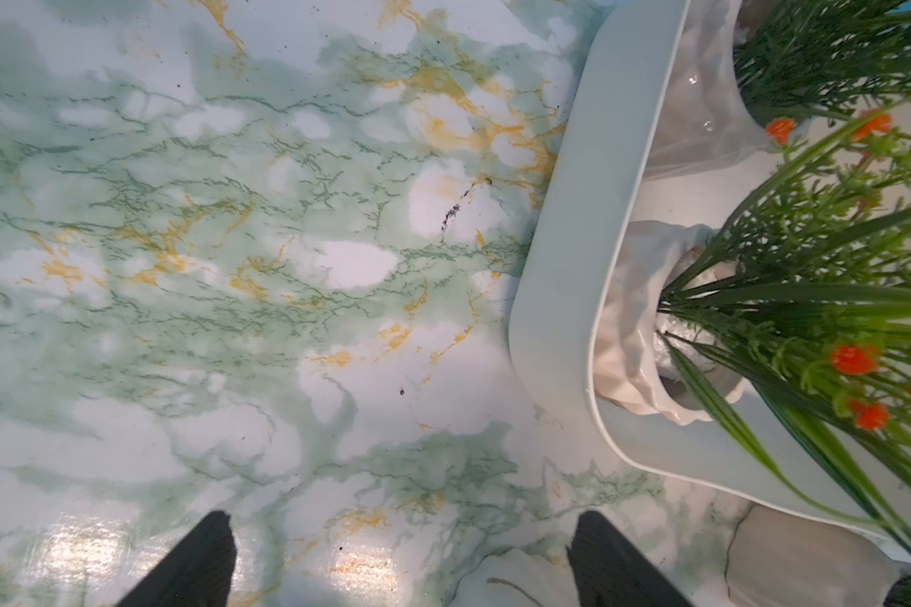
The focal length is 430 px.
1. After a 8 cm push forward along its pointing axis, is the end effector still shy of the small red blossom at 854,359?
No
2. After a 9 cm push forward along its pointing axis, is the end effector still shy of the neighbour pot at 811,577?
Yes
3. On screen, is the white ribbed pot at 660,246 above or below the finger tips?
Above
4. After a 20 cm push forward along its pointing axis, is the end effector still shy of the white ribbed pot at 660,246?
No
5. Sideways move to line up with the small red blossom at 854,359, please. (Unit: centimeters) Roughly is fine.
Right: 13 cm
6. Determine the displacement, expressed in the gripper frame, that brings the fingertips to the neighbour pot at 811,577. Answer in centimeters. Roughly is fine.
Right: 29 cm, down: 21 cm, forward: 12 cm
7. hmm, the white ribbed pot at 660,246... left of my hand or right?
Right
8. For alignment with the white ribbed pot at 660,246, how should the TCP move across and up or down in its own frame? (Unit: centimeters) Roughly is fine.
Right: 11 cm, up: 2 cm
